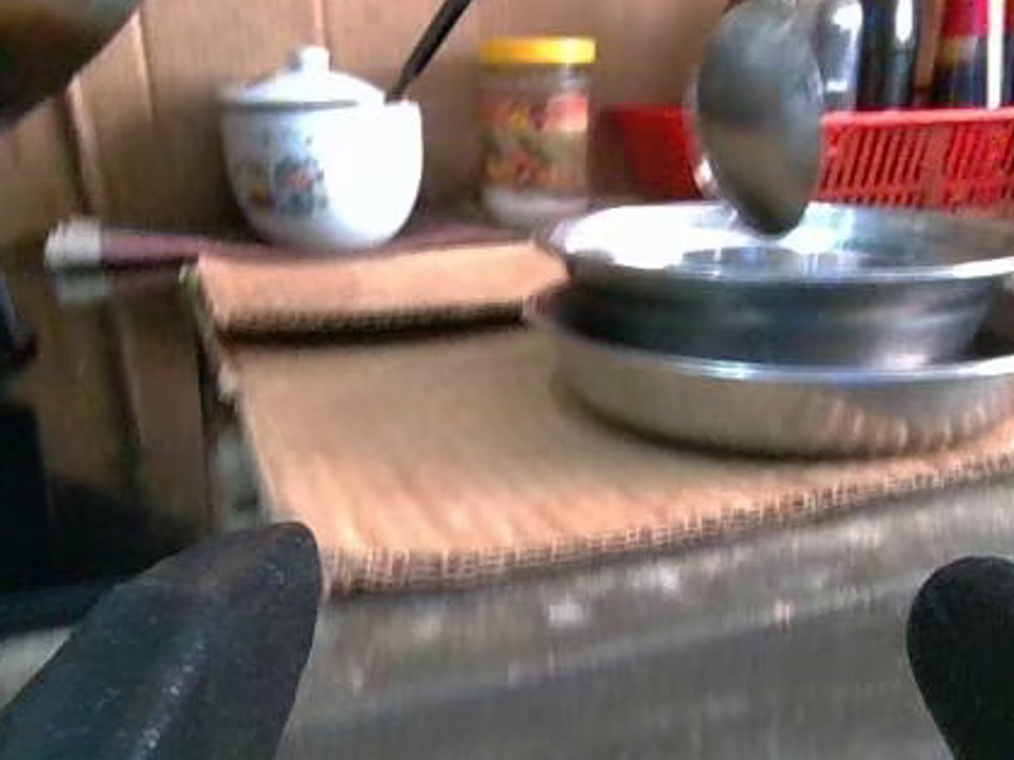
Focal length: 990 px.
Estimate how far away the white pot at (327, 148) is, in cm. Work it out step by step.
Physical size ≈ 11.6 cm
Opposite edges: (226, 148), (422, 148)
Apparent size = 422 - 226 = 196 px
Depth = focal length × physical size / apparent size = 990 × 11.6 / 196 = 58.6 cm
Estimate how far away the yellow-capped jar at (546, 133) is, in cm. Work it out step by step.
Physical size ≈ 6.9 cm
Opposite edges: (485, 133), (589, 133)
Apparent size = 589 - 485 = 104 px
Depth = focal length × physical size / apparent size = 990 × 6.9 / 104 = 65.7 cm
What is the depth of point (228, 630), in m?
0.076
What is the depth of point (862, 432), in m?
0.257
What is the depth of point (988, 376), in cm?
25.0
